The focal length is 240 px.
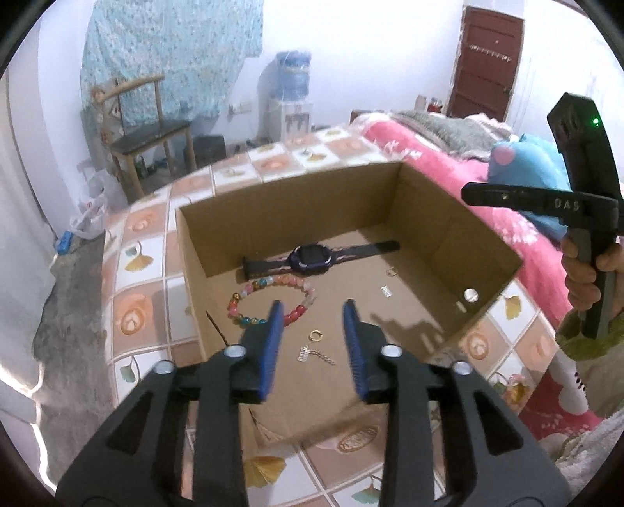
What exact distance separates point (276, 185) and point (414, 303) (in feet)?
0.721

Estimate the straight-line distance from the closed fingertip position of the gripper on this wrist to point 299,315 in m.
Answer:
0.132

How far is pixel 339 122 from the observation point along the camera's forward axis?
1935 millimetres

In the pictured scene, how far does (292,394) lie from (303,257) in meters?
0.166

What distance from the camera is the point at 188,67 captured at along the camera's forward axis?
3.646 ft

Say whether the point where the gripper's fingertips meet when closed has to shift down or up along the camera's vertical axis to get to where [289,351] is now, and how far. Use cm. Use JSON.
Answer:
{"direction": "down", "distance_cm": 7.2}

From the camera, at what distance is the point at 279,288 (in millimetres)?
282

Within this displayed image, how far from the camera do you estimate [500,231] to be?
1.233 ft

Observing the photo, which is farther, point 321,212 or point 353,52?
point 353,52

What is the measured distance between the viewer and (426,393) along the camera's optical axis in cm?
5.5

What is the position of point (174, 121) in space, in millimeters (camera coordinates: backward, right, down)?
(-1017, -768, -698)

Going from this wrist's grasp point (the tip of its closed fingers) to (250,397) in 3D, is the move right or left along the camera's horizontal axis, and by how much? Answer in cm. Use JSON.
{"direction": "left", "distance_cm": 2.0}

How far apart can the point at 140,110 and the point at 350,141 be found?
1573 mm

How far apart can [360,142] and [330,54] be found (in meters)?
1.529

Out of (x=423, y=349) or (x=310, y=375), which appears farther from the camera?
(x=423, y=349)

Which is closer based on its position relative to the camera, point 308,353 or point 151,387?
point 151,387

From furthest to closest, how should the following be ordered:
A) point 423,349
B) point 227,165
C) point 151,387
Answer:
point 227,165 > point 423,349 > point 151,387

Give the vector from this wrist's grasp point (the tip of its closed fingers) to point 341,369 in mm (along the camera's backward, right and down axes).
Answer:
(-88, 28, 88)

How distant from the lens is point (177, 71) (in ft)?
3.579

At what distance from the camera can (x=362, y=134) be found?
2.216 ft

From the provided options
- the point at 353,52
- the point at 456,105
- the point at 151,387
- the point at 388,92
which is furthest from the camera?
the point at 456,105

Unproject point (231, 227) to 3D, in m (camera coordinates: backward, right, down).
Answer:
(-0.256, -0.093, -0.023)

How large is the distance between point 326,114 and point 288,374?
2.061 meters

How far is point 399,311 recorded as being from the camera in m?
0.271

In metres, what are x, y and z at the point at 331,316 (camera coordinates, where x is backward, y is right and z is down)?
(-0.262, 0.020, 0.076)

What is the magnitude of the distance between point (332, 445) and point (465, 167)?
27.08 inches

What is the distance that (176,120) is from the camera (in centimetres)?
102.1
